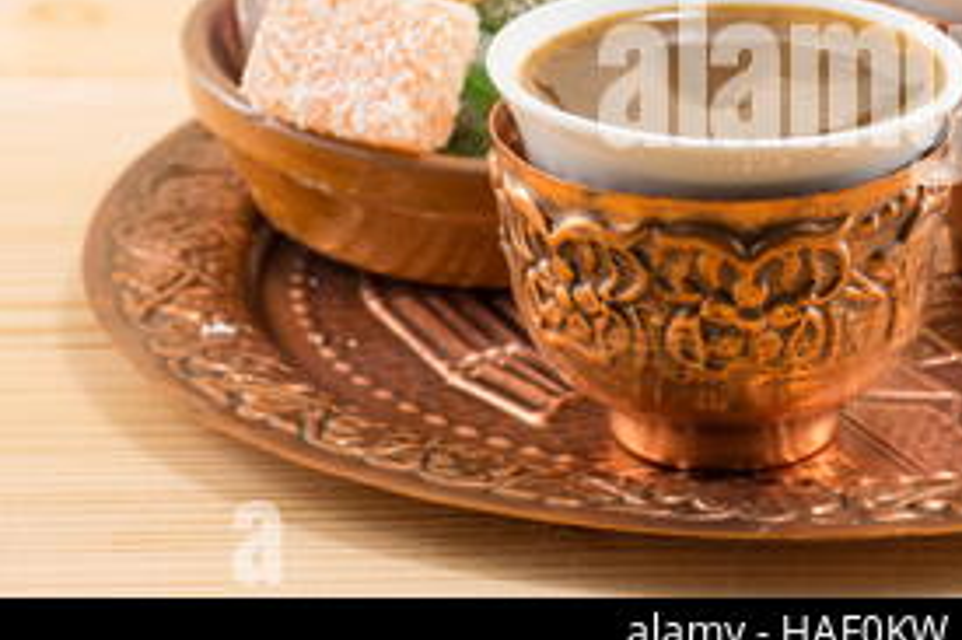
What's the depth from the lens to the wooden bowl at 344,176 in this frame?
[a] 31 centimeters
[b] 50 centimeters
b
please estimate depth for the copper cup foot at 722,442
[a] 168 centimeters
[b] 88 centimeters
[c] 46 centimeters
c
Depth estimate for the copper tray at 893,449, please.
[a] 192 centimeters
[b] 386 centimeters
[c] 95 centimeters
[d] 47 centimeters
d
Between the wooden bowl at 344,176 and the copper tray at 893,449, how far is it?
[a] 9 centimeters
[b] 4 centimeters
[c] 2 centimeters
a
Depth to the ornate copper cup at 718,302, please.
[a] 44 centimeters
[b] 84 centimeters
a
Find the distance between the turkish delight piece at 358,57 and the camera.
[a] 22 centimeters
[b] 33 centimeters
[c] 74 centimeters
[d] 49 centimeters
d
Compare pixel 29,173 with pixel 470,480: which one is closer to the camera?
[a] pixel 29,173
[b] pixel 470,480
b
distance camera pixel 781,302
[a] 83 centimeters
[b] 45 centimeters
b
